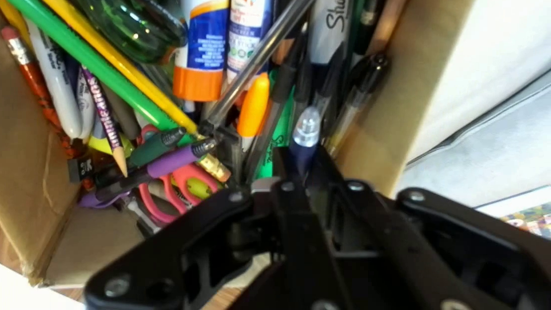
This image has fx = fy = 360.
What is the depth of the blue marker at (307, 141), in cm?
15.8
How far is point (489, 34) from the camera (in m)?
0.529
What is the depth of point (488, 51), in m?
0.547
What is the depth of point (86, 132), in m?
0.212
